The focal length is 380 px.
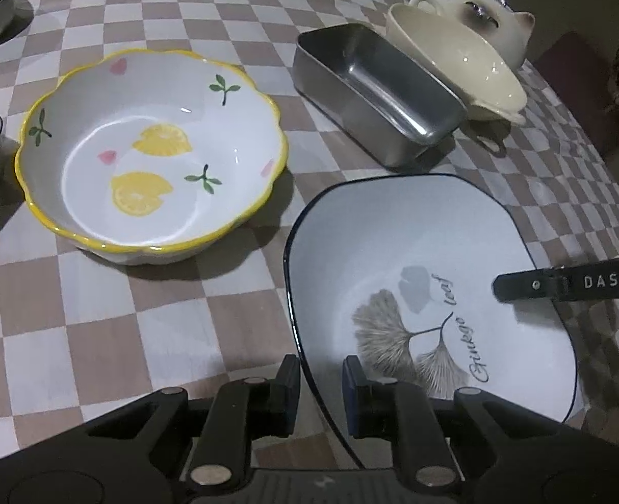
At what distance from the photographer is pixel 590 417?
0.746 ft

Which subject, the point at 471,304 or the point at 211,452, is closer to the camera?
the point at 211,452

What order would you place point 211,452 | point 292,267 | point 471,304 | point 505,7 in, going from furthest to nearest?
point 505,7, point 471,304, point 292,267, point 211,452

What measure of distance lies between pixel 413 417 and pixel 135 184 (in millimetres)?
182

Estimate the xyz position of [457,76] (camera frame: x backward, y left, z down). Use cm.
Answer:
(-40.3, -17.5, -21.4)

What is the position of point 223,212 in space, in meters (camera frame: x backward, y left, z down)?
(-0.201, 0.046, -0.021)

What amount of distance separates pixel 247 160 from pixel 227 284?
7.5cm

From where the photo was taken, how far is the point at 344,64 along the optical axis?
1.008ft

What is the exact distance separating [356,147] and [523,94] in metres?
0.24

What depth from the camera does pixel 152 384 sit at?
150 millimetres

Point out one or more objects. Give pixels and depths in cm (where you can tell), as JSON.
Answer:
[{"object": "cat-shaped pot", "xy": [476, 5], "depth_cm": 37.5}, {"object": "lemon-pattern bowl", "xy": [151, 153], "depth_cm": 20.6}, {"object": "white ginkgo-leaf plate", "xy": [426, 271], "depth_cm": 22.2}, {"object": "cream handled bowl", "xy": [457, 56], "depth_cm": 40.9}, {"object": "square steel tray", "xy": [375, 91]}]

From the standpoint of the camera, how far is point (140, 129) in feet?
0.69

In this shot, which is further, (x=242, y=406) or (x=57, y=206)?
(x=57, y=206)

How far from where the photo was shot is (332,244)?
187mm

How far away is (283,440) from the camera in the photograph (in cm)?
15.6

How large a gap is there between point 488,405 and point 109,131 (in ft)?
0.77

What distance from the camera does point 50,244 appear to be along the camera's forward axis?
0.16m

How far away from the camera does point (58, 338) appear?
0.14 m
